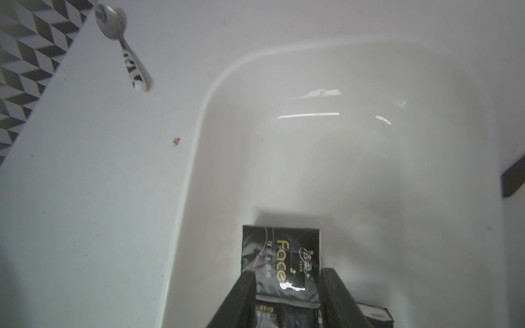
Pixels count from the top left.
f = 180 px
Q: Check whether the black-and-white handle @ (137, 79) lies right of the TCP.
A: No
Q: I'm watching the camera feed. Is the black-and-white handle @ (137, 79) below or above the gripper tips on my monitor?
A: Above
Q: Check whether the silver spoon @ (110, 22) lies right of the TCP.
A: No
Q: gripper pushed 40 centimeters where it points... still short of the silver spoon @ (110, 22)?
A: No
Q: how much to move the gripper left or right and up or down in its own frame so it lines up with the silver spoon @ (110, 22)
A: Left 27 centimeters, then up 15 centimeters
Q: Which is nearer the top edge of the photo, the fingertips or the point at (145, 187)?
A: The point at (145, 187)
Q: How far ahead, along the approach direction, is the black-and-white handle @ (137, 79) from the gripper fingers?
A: 21 centimeters
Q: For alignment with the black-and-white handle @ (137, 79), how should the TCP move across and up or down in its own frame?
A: Left 19 centimeters, then up 8 centimeters
